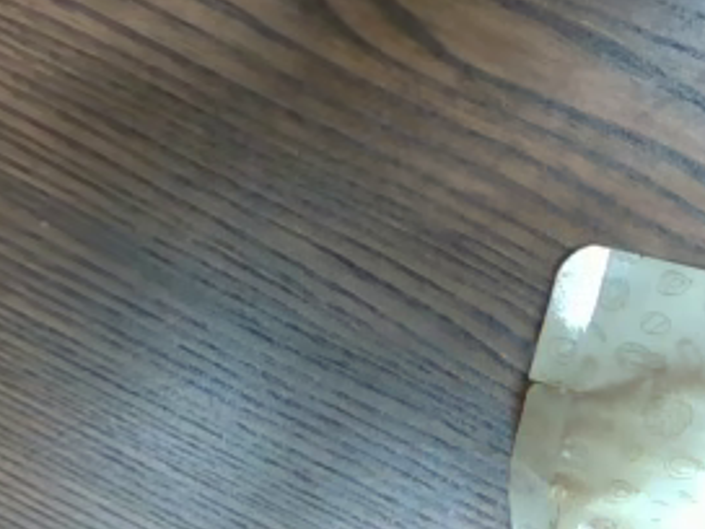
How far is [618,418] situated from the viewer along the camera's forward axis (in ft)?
0.553

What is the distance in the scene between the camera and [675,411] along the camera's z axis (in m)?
0.165

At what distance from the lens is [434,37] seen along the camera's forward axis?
15.3cm

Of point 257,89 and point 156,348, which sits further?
point 156,348

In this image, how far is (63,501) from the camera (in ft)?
0.652

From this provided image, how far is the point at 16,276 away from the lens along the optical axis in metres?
0.181

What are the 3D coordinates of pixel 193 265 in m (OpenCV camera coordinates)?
(-0.033, 0.000, 0.174)

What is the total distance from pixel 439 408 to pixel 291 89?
0.071 m

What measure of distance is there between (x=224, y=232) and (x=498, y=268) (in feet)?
0.181

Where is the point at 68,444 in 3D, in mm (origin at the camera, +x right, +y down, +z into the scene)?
(-67, 42, 193)

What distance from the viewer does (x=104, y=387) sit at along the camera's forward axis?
186 mm

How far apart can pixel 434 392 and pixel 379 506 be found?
31mm

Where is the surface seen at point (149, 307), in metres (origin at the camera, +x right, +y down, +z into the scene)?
(-0.044, 0.009, 0.179)

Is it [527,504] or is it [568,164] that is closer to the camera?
[568,164]

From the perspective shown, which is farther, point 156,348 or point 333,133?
point 156,348

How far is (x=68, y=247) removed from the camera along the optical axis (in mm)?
177

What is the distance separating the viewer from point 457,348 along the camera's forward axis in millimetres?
171

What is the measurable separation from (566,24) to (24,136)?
108mm

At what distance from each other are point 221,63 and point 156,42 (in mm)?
13

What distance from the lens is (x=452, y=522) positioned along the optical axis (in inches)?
7.25

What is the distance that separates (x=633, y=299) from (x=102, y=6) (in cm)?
11.5
